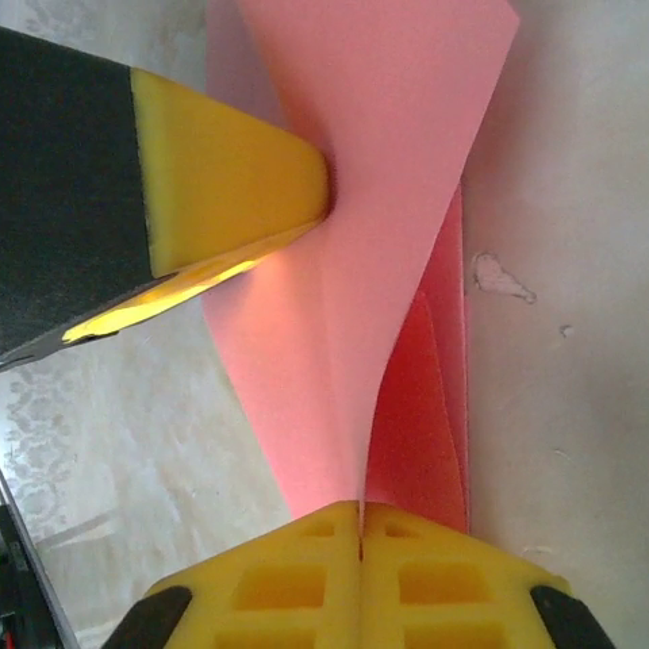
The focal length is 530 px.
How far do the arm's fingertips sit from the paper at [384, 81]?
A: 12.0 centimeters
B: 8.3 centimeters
B
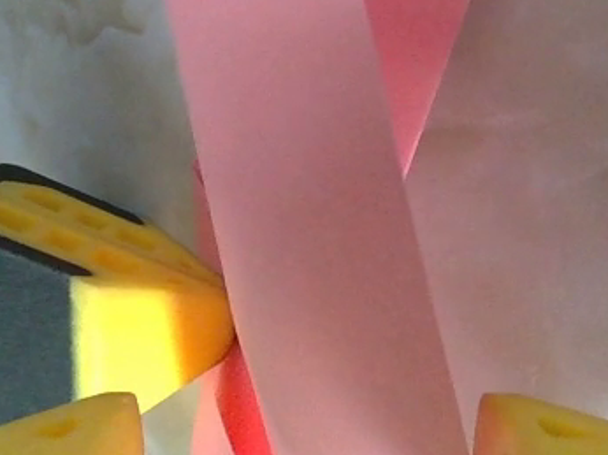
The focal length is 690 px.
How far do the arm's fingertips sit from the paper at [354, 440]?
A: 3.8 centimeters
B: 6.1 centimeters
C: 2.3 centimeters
C
